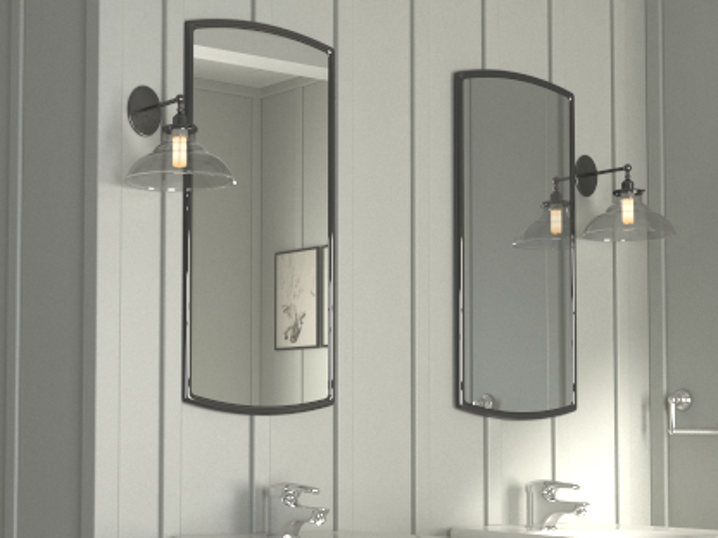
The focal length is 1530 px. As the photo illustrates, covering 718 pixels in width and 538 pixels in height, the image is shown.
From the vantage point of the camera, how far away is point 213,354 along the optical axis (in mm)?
3306

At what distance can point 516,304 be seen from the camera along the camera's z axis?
394 cm

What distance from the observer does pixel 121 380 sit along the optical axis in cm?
316

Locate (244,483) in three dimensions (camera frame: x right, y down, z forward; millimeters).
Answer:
(-252, 474, 3353)

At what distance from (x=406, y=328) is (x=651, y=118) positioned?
1077mm

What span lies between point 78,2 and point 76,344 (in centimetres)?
74

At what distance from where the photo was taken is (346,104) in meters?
3.63

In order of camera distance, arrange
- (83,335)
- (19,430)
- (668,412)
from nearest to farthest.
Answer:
1. (83,335)
2. (19,430)
3. (668,412)

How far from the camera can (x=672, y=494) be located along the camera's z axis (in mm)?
4218

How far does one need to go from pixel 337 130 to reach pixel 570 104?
799mm

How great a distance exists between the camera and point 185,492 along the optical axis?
10.7 feet

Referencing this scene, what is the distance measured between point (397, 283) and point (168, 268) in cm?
67

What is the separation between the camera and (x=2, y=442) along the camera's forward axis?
135 inches

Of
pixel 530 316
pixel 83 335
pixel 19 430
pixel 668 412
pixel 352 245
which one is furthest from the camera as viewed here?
pixel 668 412

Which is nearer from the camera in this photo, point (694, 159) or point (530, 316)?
point (530, 316)

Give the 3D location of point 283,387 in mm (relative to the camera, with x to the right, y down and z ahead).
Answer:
(-168, 265, 3427)

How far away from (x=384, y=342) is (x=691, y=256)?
1012mm

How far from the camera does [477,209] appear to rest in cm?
388

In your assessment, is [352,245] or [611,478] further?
[611,478]

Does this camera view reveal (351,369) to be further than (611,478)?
No

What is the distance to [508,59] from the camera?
4022 millimetres

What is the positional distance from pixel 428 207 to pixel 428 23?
18.1 inches

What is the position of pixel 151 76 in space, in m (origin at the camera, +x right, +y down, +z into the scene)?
(-0.45, -0.41, 3.28)
